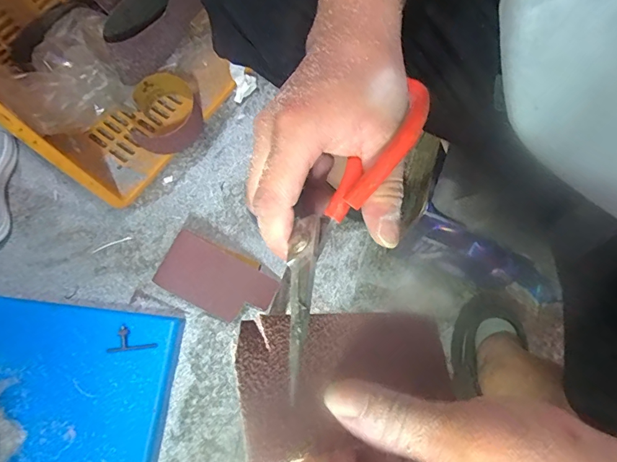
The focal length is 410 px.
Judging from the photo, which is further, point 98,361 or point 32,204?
point 32,204

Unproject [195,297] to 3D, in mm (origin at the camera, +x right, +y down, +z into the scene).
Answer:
(-184, 107, 675)

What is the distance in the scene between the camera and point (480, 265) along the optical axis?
0.549 metres

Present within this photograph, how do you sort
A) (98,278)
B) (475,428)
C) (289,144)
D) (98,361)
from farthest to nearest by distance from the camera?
(98,278)
(98,361)
(289,144)
(475,428)

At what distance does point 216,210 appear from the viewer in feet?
2.581

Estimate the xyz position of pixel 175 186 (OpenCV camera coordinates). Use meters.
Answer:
(-0.259, -0.087, 0.803)

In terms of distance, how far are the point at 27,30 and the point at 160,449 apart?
0.841 m

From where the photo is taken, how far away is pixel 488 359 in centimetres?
62.7

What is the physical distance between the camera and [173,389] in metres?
0.692

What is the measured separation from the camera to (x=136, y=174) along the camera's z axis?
78.8 cm

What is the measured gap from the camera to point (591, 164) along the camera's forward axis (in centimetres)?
25.3

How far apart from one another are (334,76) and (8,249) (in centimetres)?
81.5

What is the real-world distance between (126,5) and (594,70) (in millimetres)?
751

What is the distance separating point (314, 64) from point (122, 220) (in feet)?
2.208

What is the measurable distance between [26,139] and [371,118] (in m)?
0.507

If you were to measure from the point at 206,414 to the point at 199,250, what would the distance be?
26.8cm

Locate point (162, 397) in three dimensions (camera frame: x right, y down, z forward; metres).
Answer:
(-0.230, 0.262, 0.661)

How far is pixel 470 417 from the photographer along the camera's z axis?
0.143 m

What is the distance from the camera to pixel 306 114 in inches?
7.86

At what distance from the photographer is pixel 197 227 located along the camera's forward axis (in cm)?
78.1

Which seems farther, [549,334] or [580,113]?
[549,334]

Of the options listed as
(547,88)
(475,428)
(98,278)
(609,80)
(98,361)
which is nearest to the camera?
(475,428)

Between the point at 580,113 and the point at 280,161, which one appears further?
the point at 580,113
